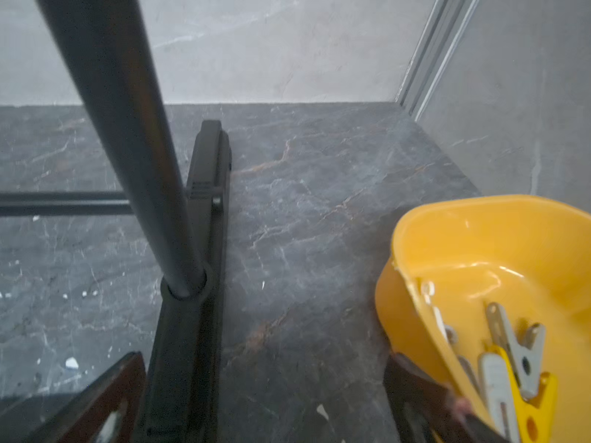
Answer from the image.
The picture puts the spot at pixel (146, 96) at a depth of 65 millimeters.
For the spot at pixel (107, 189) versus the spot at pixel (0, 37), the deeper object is the spot at pixel (0, 37).
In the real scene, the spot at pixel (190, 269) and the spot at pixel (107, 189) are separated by 186 millimeters, point to point.
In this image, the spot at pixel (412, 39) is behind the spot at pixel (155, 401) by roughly 289 millimeters.
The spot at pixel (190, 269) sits 124 millimeters from the camera.
